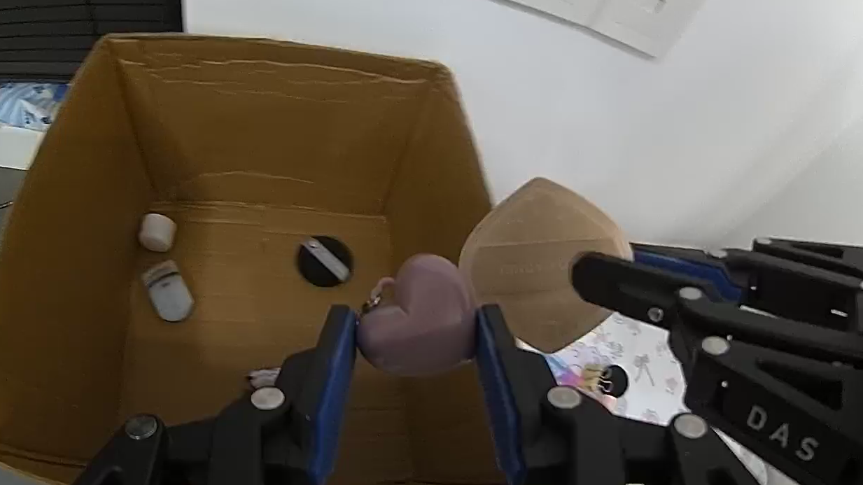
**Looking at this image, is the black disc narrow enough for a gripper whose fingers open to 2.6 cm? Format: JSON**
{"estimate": false}

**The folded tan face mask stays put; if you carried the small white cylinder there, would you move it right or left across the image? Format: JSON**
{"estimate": "right"}

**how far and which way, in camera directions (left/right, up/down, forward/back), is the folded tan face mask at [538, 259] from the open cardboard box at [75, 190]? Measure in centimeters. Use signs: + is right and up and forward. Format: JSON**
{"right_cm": 28.6, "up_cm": -3.2, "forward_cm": -6.4}

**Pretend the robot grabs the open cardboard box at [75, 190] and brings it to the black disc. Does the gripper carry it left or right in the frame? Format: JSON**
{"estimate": "right"}

